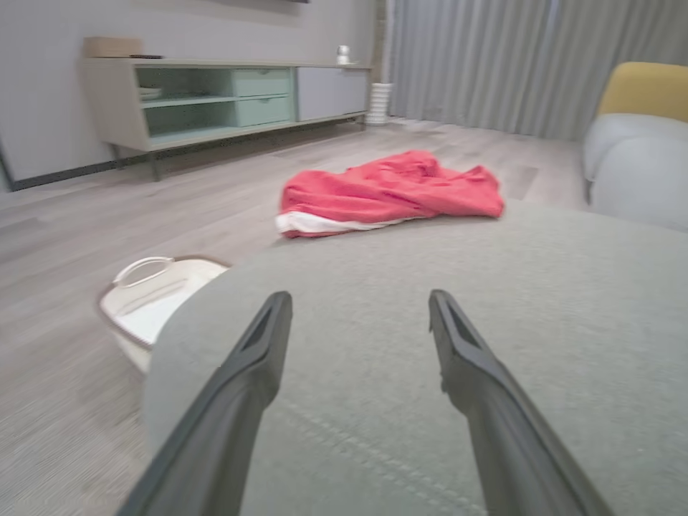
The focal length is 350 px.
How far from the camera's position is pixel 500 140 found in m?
3.03

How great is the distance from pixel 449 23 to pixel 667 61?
1.85 meters

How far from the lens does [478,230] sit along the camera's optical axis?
1.269 ft

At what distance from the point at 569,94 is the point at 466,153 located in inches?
58.47

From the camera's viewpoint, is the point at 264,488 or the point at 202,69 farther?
the point at 202,69

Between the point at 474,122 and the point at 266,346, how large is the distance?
399.4 centimetres

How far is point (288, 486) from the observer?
21.6 cm

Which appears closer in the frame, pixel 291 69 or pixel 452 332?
pixel 452 332

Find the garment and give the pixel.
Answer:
(390, 189)

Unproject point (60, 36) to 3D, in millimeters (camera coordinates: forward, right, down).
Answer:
(1469, -1174, -918)

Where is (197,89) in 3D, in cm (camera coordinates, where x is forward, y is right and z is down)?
(194.6, -79.0, -90.9)

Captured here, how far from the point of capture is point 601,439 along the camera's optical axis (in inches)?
7.07

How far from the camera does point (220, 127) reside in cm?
194.8

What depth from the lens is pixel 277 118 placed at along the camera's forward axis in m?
2.17

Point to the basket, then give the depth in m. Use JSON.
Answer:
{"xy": [150, 297], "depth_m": 0.734}

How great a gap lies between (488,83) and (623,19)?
111.8 cm

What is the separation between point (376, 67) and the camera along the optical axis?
10.718 feet

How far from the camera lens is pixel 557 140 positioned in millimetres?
3158

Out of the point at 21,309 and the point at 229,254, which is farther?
the point at 229,254
